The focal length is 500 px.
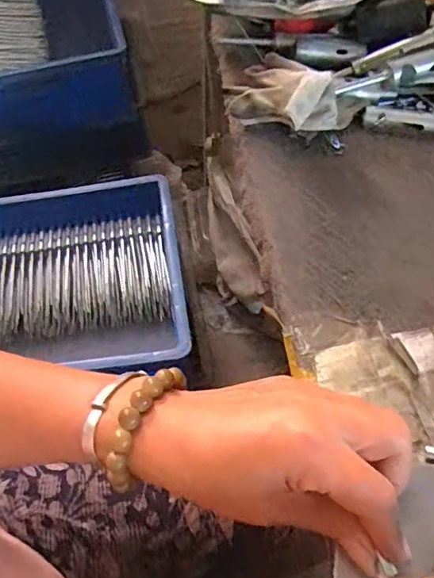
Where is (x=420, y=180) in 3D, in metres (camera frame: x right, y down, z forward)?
(0.169, -0.091, 0.427)

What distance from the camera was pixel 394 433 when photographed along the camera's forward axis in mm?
260

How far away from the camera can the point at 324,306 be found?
36.5 centimetres

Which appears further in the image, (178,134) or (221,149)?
(178,134)

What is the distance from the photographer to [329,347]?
34.6 cm

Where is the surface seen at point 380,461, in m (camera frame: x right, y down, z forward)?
(0.084, 0.088, 0.265)

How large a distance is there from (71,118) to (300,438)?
80.2 centimetres

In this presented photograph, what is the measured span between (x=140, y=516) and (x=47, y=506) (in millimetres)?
84

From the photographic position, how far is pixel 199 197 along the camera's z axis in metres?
1.055

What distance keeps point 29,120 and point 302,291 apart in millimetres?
696

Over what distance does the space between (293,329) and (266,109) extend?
0.667ft

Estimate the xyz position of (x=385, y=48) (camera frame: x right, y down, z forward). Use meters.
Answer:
(0.161, -0.231, 0.487)

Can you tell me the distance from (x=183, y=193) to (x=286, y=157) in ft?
2.247

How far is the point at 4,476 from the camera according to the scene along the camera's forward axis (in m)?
0.460

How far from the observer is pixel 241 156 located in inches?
17.79

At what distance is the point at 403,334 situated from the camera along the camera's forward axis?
35.5 centimetres

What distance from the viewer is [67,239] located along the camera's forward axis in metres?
0.686

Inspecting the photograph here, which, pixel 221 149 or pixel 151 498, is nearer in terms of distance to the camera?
pixel 151 498

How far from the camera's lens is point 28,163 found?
97.2 centimetres

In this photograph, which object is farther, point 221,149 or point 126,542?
point 221,149

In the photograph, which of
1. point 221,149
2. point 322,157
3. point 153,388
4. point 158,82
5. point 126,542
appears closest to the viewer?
point 153,388

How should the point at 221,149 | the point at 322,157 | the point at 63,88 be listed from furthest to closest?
the point at 221,149 → the point at 63,88 → the point at 322,157

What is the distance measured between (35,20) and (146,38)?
387 millimetres
